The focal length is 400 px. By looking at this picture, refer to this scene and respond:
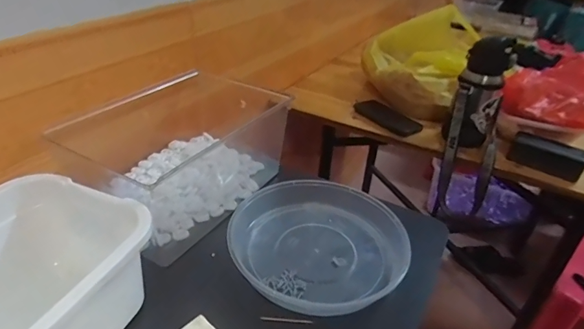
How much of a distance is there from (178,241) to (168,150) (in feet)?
0.663

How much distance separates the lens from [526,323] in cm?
109.6

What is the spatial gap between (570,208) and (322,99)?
0.790 m

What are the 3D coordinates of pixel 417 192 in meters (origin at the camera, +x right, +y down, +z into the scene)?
(0.673, 0.148, 2.129)

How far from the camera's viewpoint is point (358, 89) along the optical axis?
109.8 cm

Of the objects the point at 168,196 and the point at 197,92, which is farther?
the point at 197,92

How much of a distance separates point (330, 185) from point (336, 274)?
0.513 ft

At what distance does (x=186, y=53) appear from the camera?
2.329 ft

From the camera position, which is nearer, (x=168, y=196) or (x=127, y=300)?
(x=127, y=300)

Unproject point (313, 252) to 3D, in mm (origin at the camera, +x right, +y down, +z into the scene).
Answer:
(30, 121, 546)

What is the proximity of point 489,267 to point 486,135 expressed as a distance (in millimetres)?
1081

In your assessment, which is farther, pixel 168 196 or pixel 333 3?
pixel 333 3

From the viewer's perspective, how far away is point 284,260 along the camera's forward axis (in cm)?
52.5

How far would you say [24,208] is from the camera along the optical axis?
452 millimetres

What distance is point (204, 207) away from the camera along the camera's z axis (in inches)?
23.26

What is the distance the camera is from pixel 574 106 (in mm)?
784

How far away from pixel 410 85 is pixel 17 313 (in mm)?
852

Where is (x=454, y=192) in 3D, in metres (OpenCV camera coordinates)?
(0.770, 0.130, 1.874)

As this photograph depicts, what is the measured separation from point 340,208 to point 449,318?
1077 millimetres

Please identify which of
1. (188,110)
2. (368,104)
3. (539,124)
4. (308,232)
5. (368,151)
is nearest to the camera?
(308,232)

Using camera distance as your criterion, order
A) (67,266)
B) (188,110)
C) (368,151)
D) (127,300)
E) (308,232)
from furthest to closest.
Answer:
(368,151)
(188,110)
(308,232)
(67,266)
(127,300)

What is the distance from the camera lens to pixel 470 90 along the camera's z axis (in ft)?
2.566

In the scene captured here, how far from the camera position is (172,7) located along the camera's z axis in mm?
656
